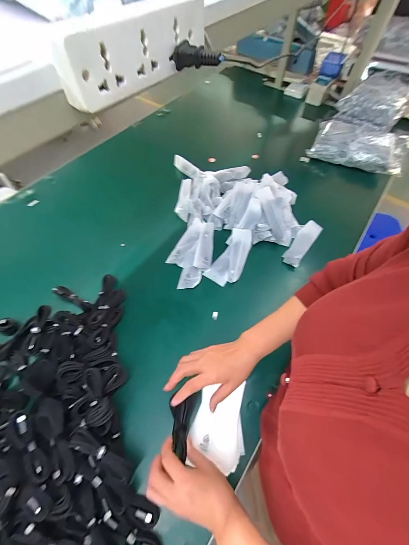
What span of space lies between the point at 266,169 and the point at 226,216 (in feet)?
2.38

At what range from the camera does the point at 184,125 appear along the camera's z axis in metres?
1.22

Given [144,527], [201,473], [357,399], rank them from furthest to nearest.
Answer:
[144,527] → [201,473] → [357,399]

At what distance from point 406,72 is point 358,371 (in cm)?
152.2

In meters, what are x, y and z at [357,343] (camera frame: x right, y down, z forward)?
(0.134, 0.063, 0.209)

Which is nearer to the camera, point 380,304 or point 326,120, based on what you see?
point 380,304

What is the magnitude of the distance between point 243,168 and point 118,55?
0.69 m

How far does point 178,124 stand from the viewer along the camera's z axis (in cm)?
118.1

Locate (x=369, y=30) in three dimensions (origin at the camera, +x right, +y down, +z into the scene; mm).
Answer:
(725, -1067, 1048)

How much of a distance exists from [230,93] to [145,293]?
3.394 ft

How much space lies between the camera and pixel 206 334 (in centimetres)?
61.6

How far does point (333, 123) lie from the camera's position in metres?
1.01

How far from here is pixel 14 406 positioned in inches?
18.68

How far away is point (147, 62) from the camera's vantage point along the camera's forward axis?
22.4 cm

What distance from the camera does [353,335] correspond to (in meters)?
0.22

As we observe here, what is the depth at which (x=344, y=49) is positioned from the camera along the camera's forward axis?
1.17 metres

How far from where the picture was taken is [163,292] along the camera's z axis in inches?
24.46

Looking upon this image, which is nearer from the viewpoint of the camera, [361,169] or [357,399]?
[357,399]

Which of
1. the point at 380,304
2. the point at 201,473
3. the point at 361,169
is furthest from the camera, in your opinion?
the point at 361,169

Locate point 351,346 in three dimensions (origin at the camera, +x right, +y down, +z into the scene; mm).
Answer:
(131, 66, 213)

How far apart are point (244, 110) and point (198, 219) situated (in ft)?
2.89

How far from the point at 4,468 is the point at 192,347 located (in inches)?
14.97

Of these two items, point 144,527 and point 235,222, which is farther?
point 235,222
